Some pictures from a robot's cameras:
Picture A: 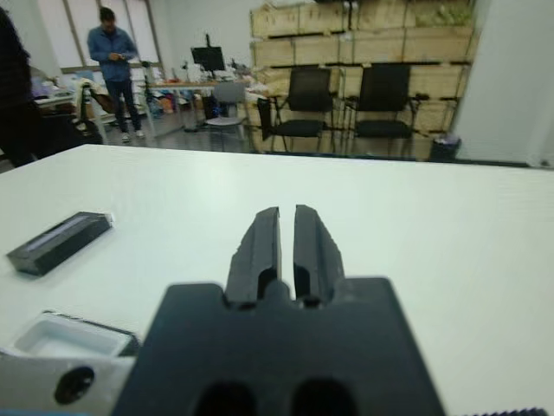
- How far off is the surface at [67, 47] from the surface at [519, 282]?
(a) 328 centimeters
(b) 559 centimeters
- (b) 559 centimeters
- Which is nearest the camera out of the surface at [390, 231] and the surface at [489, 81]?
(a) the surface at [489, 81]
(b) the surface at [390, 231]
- (b) the surface at [390, 231]
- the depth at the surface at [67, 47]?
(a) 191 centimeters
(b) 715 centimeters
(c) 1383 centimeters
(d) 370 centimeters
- (d) 370 centimeters
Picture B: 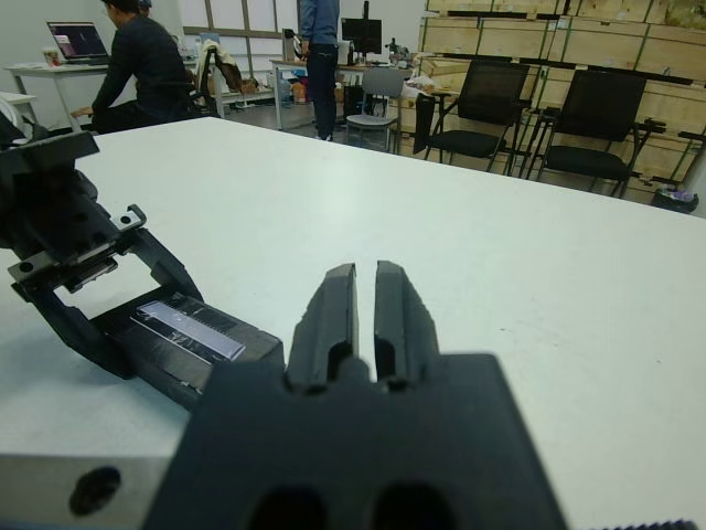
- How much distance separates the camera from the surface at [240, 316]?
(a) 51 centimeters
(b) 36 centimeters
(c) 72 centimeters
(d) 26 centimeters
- (d) 26 centimeters
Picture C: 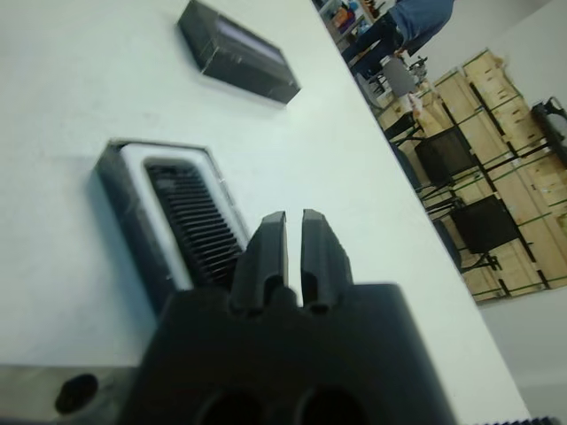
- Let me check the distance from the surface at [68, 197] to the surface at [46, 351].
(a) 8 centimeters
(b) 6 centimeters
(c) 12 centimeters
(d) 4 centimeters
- (b) 6 centimeters
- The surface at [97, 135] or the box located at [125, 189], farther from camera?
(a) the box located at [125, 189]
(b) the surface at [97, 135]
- (b) the surface at [97, 135]
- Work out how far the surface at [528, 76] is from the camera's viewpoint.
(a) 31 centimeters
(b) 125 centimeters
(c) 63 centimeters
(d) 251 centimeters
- (d) 251 centimeters
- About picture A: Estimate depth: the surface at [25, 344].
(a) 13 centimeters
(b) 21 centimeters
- (b) 21 centimeters
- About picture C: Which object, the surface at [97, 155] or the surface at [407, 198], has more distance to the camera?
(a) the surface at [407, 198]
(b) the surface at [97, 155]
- (a) the surface at [407, 198]
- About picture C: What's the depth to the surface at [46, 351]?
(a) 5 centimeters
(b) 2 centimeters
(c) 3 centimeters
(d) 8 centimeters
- (d) 8 centimeters
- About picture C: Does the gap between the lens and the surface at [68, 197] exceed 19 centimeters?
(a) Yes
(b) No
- (b) No
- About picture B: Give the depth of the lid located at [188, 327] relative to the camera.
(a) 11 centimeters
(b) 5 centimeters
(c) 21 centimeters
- (c) 21 centimeters
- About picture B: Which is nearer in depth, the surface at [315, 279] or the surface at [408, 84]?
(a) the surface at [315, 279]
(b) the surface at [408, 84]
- (a) the surface at [315, 279]
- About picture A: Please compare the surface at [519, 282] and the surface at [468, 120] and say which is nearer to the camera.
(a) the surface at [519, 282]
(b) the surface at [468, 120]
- (a) the surface at [519, 282]
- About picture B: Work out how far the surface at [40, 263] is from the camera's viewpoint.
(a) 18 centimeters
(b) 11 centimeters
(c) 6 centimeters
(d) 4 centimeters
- (a) 18 centimeters
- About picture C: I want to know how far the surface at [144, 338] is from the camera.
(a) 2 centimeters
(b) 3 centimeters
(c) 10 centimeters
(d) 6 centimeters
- (c) 10 centimeters
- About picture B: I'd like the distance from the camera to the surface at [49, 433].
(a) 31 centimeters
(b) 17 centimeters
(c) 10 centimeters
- (b) 17 centimeters
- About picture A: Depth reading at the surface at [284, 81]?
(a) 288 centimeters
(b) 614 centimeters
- (a) 288 centimeters
